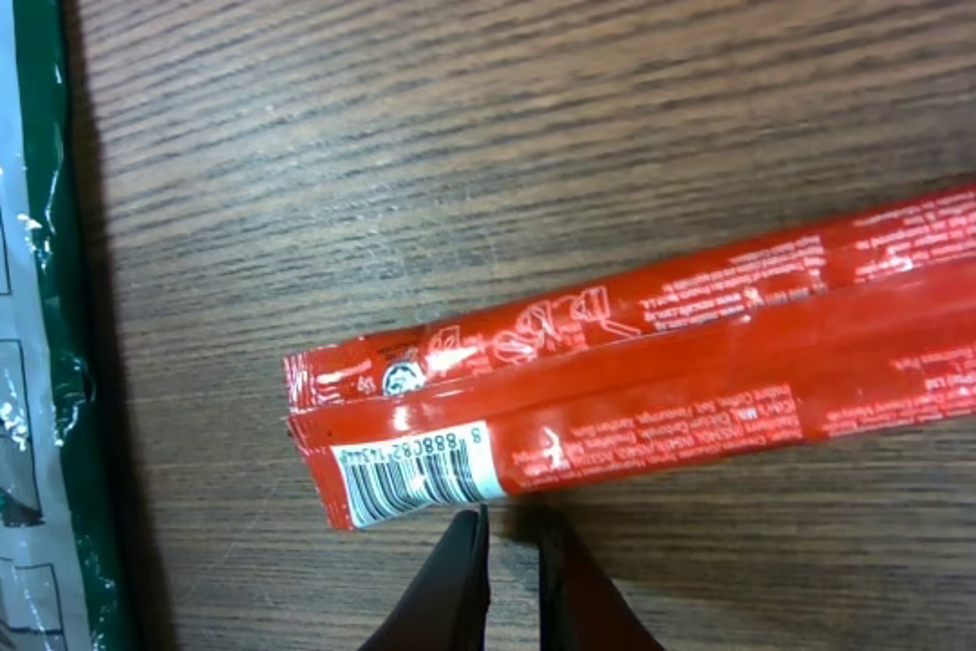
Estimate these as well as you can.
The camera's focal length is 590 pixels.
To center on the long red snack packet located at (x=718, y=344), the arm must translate right.
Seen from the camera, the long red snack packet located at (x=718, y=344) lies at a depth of 7.5 cm.
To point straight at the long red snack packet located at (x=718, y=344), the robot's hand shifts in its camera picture up.
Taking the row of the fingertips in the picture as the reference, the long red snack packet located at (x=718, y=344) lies above it.
